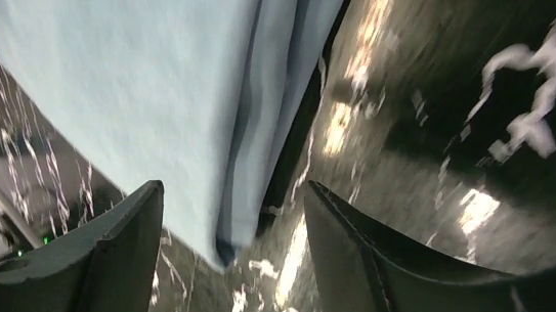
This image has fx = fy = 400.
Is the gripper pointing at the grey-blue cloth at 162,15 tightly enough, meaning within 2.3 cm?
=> no
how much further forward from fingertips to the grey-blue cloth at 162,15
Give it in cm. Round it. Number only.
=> 7
